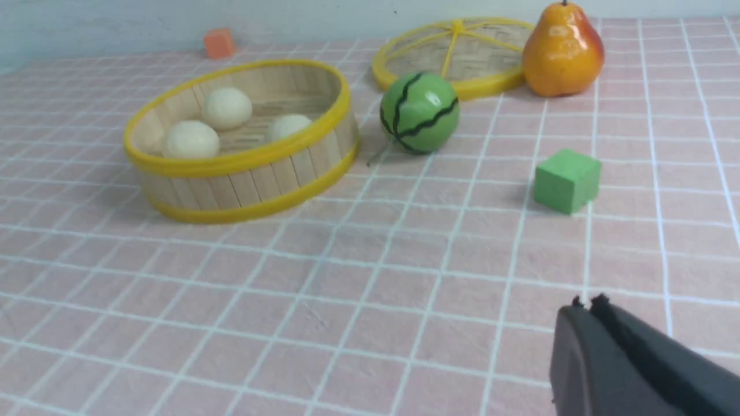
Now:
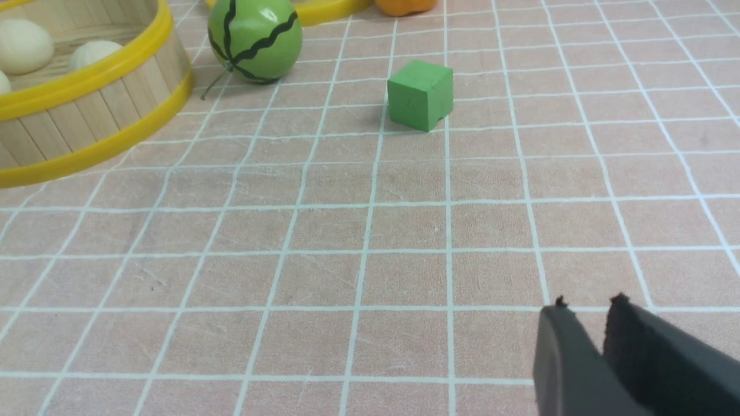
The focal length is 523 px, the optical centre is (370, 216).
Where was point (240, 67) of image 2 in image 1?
[403, 141]
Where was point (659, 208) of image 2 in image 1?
out of view
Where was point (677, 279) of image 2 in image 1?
out of view
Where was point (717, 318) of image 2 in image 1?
out of view
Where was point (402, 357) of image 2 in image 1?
out of view
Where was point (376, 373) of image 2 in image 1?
out of view
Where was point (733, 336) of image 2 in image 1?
out of view
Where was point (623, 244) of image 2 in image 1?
out of view
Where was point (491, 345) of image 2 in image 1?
out of view
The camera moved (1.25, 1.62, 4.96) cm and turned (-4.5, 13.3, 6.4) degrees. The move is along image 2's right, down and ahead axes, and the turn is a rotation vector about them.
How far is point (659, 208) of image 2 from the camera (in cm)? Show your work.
In image 1: out of view, so can't triangulate
Estimated depth: about 29.8 cm
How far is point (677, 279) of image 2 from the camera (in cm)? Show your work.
In image 1: out of view, so can't triangulate
Estimated depth: about 26.3 cm
